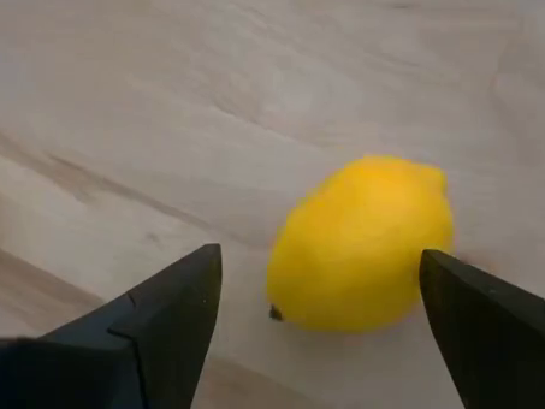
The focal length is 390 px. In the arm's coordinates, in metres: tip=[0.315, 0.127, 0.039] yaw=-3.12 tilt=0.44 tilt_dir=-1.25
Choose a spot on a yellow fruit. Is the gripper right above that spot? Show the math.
Yellow fruit: at (356, 233)
Where the gripper would land: (326, 259)
Offset right in the image ≈ 0.009 m
Offset up in the image ≈ 0.007 m
Image right, in the arm's axes = (cos(yaw), sin(yaw)) = (cos(-3.12), sin(-3.12)) = (-1.000, -0.022)
Image up, in the arm's axes = (-sin(yaw), cos(yaw)) = (0.022, -1.000)
Move = offset right * image right + offset up * image up = 0.009 * (-1.000, -0.022) + 0.007 * (0.022, -1.000) = (-0.009, -0.007) m
Target = tip + move = (0.315, 0.127) + (-0.009, -0.007) = (0.306, 0.120) m
Length of the move = sqrt((-0.009)^2 + (-0.007)^2) = 0.011 m
Lined up (within 0.02 m)? 0.011 < 0.02, so yes
